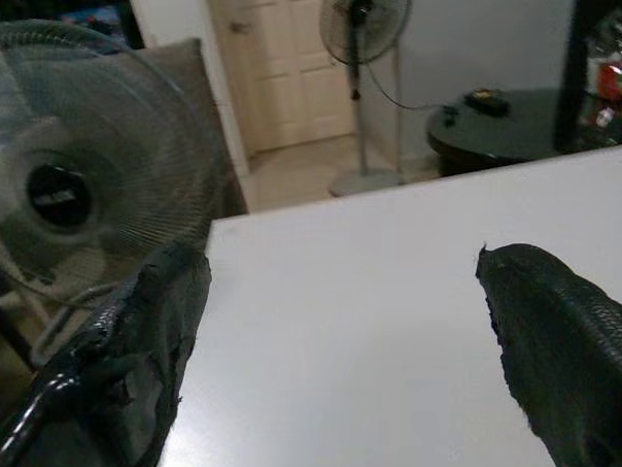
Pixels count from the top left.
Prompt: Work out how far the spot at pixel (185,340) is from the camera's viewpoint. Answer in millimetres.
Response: 84 millimetres

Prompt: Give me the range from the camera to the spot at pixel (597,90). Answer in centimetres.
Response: 122.6 centimetres

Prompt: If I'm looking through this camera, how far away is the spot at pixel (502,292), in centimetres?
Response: 8.8 centimetres

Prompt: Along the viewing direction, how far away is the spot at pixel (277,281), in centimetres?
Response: 40.0 centimetres

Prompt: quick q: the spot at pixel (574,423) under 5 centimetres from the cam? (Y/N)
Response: N

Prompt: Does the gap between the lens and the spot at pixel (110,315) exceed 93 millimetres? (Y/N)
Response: N

